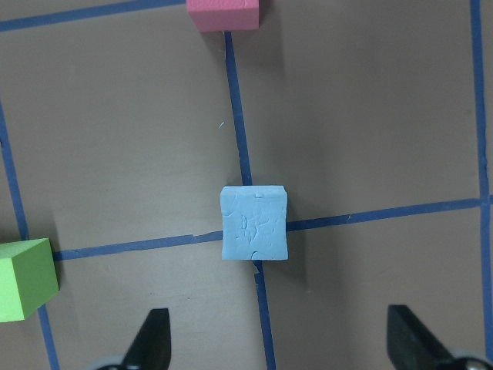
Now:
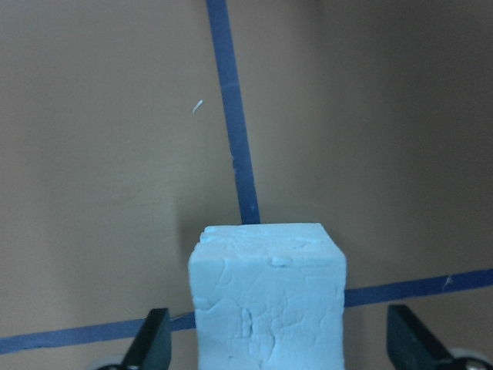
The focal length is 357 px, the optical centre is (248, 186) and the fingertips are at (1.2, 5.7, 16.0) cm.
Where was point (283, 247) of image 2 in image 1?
[261, 191]
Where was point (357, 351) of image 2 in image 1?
[302, 252]
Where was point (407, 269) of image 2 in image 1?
[328, 210]
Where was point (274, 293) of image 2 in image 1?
[256, 209]
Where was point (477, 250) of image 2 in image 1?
[364, 201]
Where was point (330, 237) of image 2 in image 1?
[285, 190]
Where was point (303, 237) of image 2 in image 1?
[271, 189]
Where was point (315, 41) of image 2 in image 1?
[281, 94]
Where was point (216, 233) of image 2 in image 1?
[230, 187]
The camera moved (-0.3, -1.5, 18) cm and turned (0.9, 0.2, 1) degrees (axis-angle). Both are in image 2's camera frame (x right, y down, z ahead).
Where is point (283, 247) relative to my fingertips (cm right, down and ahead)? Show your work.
Same point in image 1: (261, 191)
Lens distortion: small
With the camera's turn undone = (261, 191) rotated by (-0.9, -0.2, -1) degrees = (260, 196)
Parallax in y = 196 - 247 = -51 px
Pixels from centre = 196 - 186 = 10 px
Depth = (focal length * move down - pixels from centre * move ahead) / parallax = (357 * (-1.5) - 10 * 18) / (-51) = (-535.5 - 180) / (-51) = -715.5 / (-51) = 14.0 cm
Right of the camera = (x - centre x) * depth / focal length = (283 - 248) * 14.0 / 357 = 1.4 cm
Down from the camera = (y - centre y) * depth / focal length = (247 - 186) * 14.0 / 357 = 2.4 cm
From the fingertips = (right, down, depth) - fingertips = (1.4, 2.4, 14.0) - (1.2, 5.7, 16.0) = (0.2, -3.3, -2.0) cm
Would closing now pinch that exact spot? no
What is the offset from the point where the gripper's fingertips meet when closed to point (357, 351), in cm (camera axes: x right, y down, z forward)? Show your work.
Same point in image 1: (302, 252)
Lens distortion: small
With the camera's turn undone = (302, 252) rotated by (-0.9, -0.2, -1) degrees = (302, 257)
Parallax in y = 257 - 351 = -94 px
Pixels from centre = 257 - 186 = 71 px
Depth = (focal length * move down - pixels from centre * move ahead) / parallax = (357 * (-1.5) - 71 * 18) / (-94) = (-535.5 - 1278) / (-94) = -1813.5 / (-94) = 19.3 cm
Right of the camera = (x - centre x) * depth / focal length = (357 - 248) * 19.3 / 357 = 5.9 cm
Down from the camera = (y - centre y) * depth / focal length = (351 - 186) * 19.3 / 357 = 8.9 cm
From the fingertips = (right, down, depth) - fingertips = (5.9, 8.9, 19.3) - (1.2, 5.7, 16.0) = (4.7, 3.2, 3.3) cm
Would closing now pinch that exact spot? no
